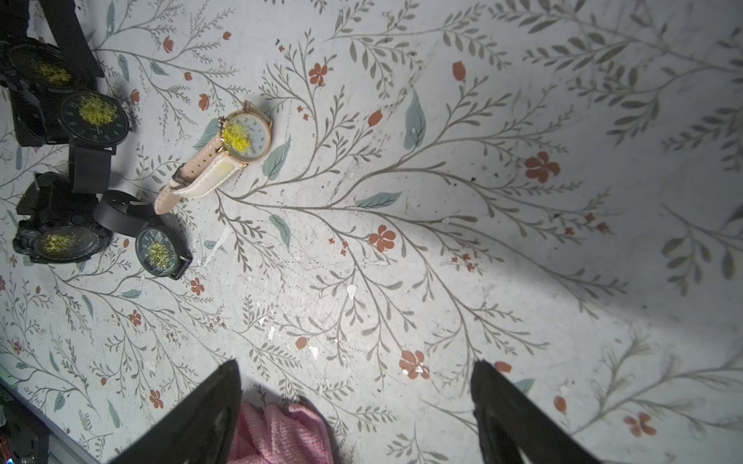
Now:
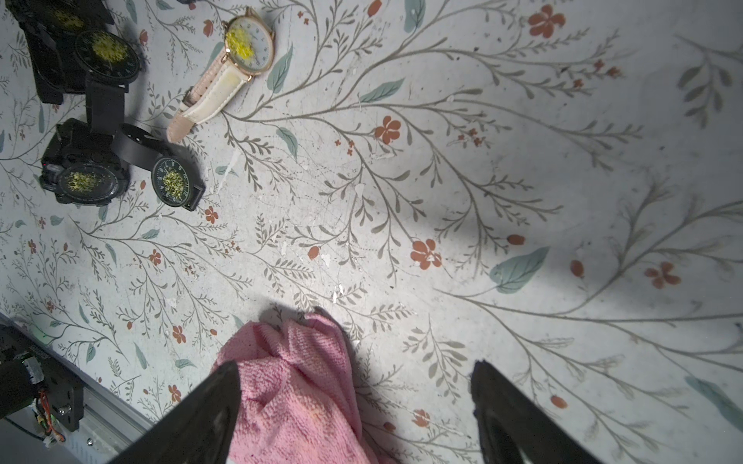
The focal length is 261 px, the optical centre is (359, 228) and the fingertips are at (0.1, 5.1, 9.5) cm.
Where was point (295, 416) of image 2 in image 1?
out of view
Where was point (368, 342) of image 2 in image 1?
[353, 440]
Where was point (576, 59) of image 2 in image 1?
[568, 208]
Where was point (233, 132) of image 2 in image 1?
[224, 210]
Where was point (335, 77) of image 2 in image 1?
[332, 177]
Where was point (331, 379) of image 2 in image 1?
out of view
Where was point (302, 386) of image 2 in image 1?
out of view
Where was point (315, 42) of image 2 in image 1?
[313, 139]
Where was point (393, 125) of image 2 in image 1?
[388, 235]
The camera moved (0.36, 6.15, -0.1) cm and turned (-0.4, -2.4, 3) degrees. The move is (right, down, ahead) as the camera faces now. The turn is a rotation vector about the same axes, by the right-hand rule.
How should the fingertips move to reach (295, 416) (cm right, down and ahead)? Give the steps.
Match in image 1: out of view, so can't triangulate
Depth ≈ 16.4 cm
Right of the camera ≈ -4.0 cm
Down from the camera ≈ 11.1 cm
From the fingertips = (right, down, depth) - fingertips = (-4.0, 11.1, 16.4) - (0.1, 5.1, 9.5) = (-4.1, 6.0, 6.9) cm
Would closing now pinch that exact spot? no
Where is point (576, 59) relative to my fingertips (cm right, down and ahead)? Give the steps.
Match in image 1: (568, 208)
Lens distortion: small
Corrected for the turn = (568, 208) rotated by (0.4, 2.4, -3) degrees = (585, 194)
Shift in y = 194 - 59 = 135 px
Pixels from centre = 194 - 228 = -34 px
Depth = (focal length · move down - pixels from centre · move ahead) / shift = (261 · 6.15 - (-34) · (-0.1)) / 135 = (1605.15 - 3.4) / 135 = 1601.75 / 135 = 11.9 cm
Right of the camera ≈ 9.9 cm
Down from the camera ≈ -7.2 cm
From the fingertips = (right, down, depth) - fingertips = (9.9, -7.2, 11.9) - (0.1, 5.1, 9.5) = (9.8, -12.3, 2.4) cm
Would closing now pinch that exact spot? no
